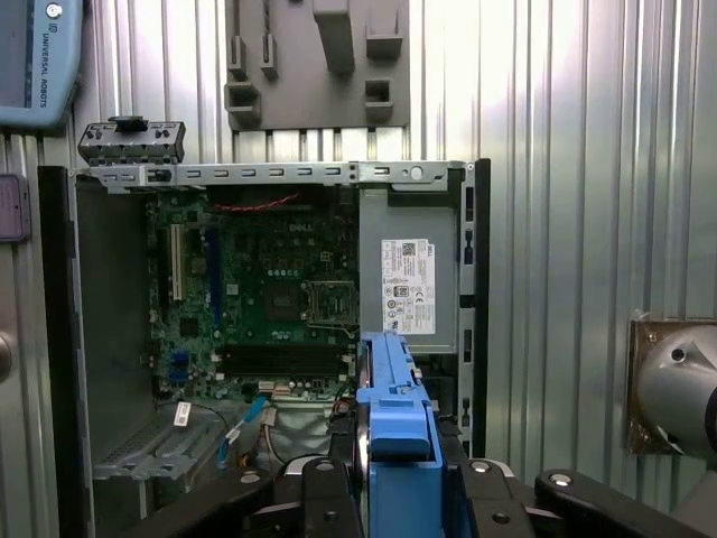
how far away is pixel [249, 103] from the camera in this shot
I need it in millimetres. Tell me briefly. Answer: The z-distance from the camera to pixel [249, 103] is 490 millimetres.
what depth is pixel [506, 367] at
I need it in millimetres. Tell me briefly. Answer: The distance from the camera to pixel [506, 367] is 521 millimetres.
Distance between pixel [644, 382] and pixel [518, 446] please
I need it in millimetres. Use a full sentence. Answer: A string stretched from pixel [644, 382] to pixel [518, 446] would measure 160 millimetres.
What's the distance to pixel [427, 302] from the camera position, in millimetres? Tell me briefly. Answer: Pixel [427, 302] is at a depth of 361 millimetres.
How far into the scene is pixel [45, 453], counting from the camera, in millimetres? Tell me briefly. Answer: The distance from the camera to pixel [45, 453] is 552 millimetres.
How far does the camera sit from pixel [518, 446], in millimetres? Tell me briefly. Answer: The camera depth at pixel [518, 446] is 527 millimetres.
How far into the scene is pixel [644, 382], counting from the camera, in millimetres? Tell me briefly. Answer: Pixel [644, 382] has a depth from the camera of 497 millimetres.
